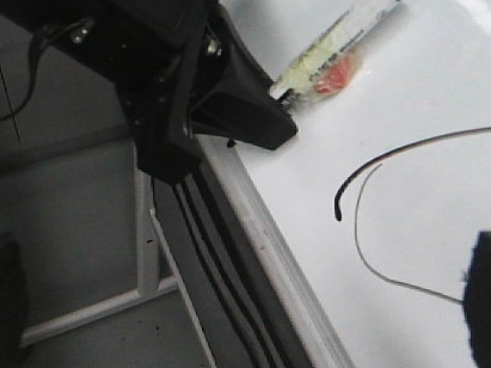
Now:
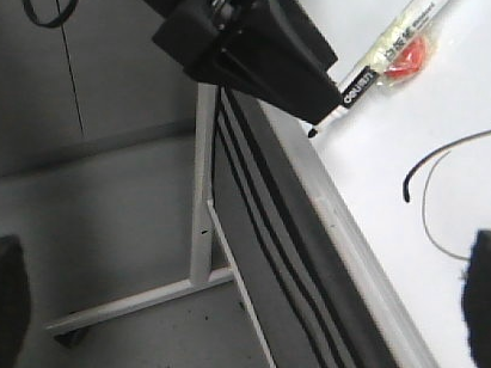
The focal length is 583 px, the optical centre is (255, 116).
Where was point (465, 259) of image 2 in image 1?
[397, 282]
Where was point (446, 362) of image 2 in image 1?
out of view
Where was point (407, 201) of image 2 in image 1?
[339, 218]
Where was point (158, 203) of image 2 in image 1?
[104, 212]
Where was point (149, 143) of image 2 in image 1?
[94, 150]
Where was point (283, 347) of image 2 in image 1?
[228, 363]
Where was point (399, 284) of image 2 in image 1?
[331, 310]
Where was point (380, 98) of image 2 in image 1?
[308, 109]
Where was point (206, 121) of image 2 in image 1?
hidden
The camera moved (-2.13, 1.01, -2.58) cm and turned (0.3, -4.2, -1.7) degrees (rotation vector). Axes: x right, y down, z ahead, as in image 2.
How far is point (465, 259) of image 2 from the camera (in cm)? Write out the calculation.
Match in image 1: (397, 282)
Lens distortion: small
Corrected for the turn = (397, 282) rotated by (-0.3, 4.2, 1.7) degrees = (438, 294)
Shift in y = 294 - 259 = 35 px
Pixels from centre = 294 - 116 = 178 px
Depth = (focal length * move down - pixels from centre * move ahead) / shift = (583 * 1.01 - 178 * (-2.58)) / 35 = (588.83 - (-459.24)) / 35 = 1048.07 / 35 = 29.9 cm
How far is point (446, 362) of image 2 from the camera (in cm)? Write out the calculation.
Match in image 1: out of view, so can't triangulate
Estimated depth ~ 29.7 cm
